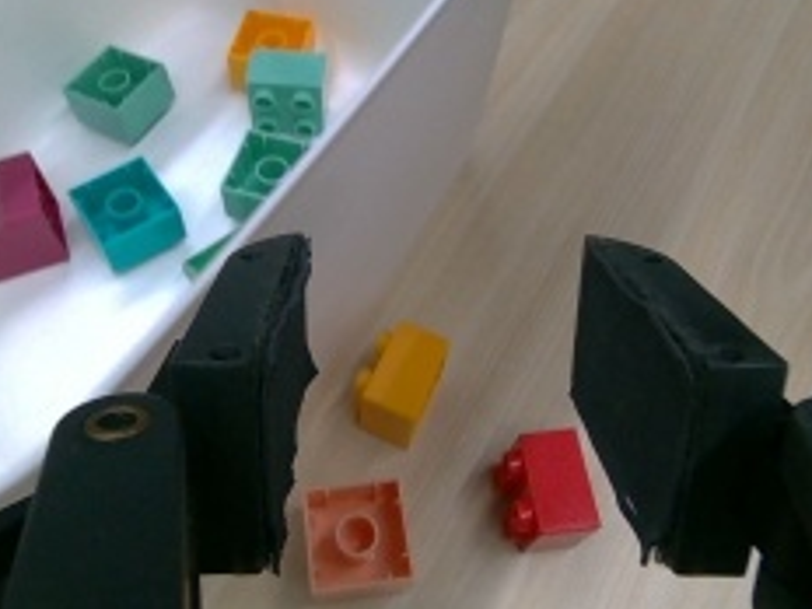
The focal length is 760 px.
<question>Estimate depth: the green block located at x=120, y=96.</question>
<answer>0.317 m</answer>
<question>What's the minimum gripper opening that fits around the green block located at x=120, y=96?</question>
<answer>0.038 m</answer>
